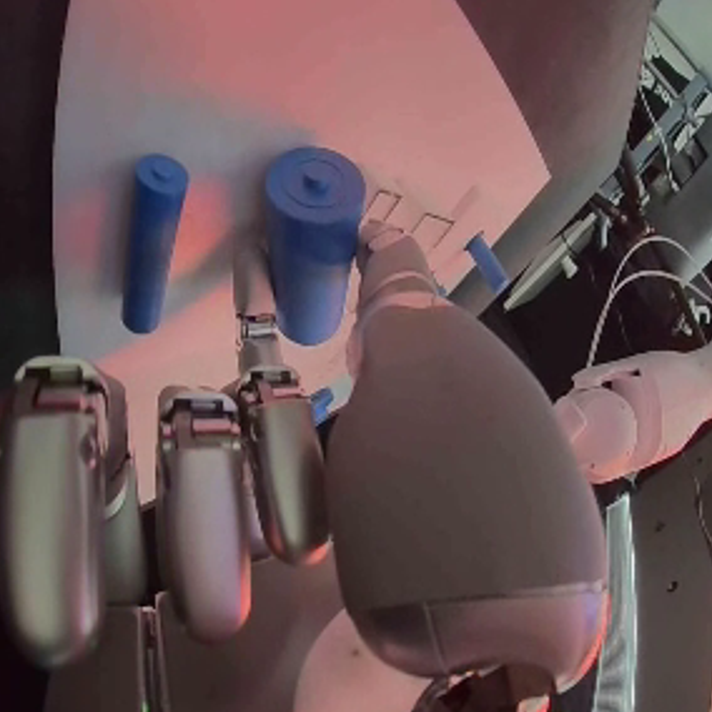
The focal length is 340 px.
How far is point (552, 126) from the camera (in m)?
0.21
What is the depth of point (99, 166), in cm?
7.2
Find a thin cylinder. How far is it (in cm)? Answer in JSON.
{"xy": [151, 241], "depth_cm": 8.3}
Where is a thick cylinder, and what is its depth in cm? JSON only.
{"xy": [312, 241], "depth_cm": 10.7}
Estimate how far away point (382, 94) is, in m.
0.11
